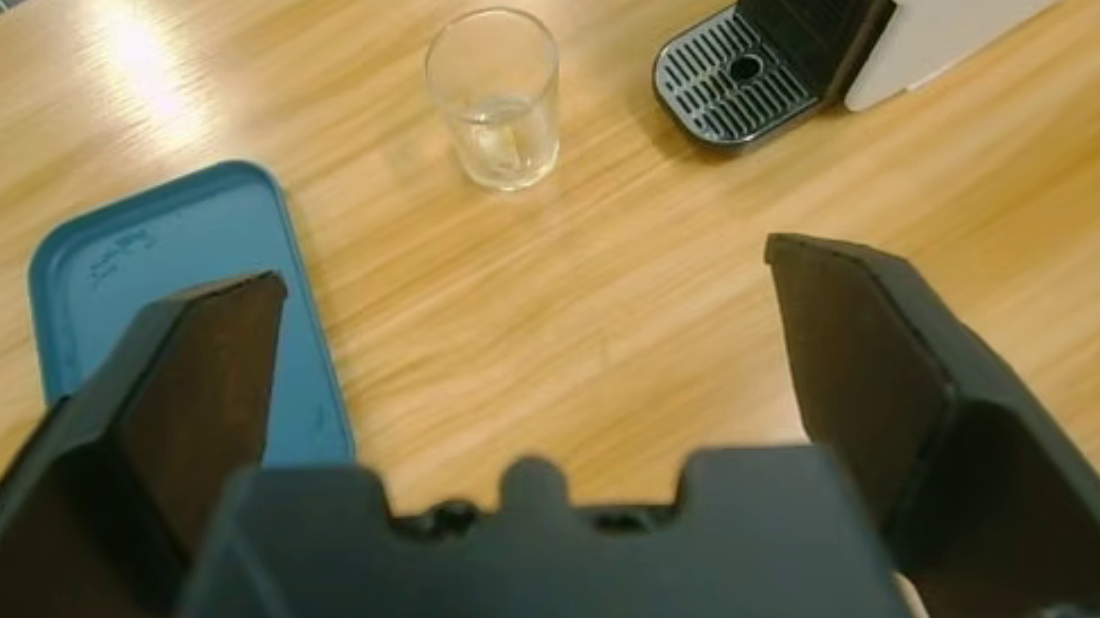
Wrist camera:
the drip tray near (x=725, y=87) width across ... 8.3 centimeters
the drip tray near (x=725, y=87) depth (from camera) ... 40.1 centimeters
